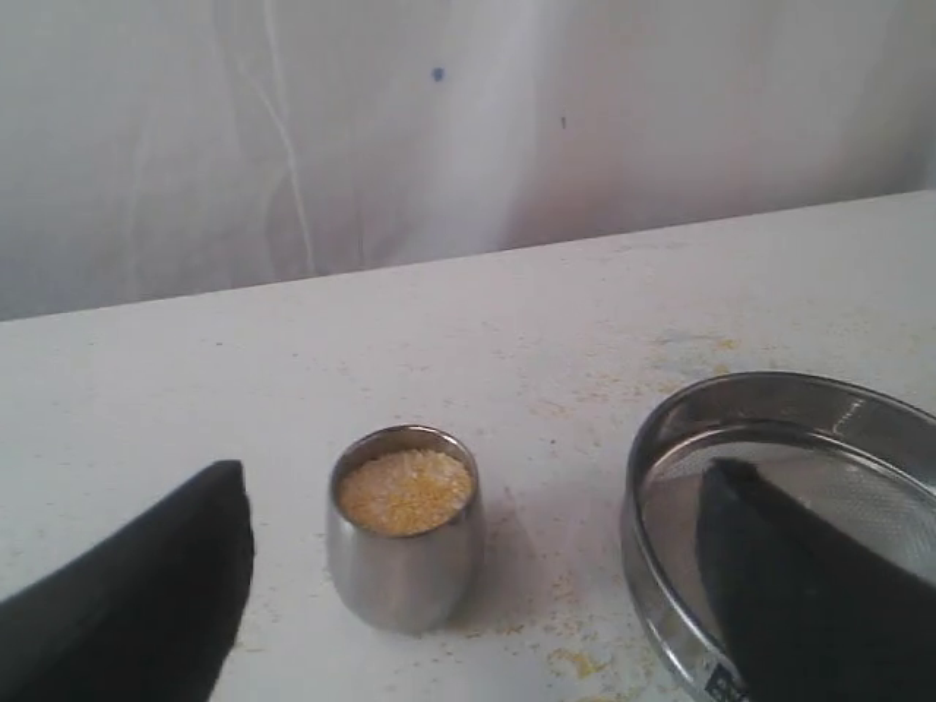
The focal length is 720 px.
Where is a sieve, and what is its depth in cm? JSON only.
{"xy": [846, 449], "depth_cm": 41.9}
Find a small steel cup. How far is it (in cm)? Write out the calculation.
Pixel: (404, 584)
Endpoints: (405, 426), (405, 632)
Span in pixels = 632 - 426 = 206 px
Real span ~ 9.3 cm
Depth = focal length * real span / span in pixels = 720 * 9.3 / 206 = 32.5 cm
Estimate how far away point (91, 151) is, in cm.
59.0
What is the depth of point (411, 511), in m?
0.314
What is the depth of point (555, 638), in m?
0.340
